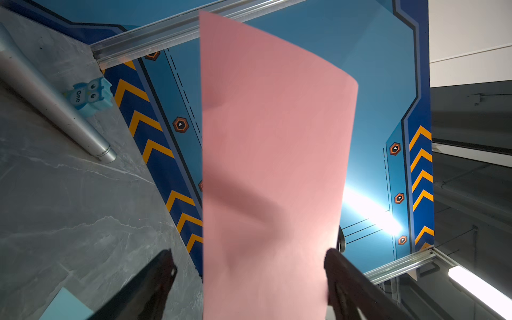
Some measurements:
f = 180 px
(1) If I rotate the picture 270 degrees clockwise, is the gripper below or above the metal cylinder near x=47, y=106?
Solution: above
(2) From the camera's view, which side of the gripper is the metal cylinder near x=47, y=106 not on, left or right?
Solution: right
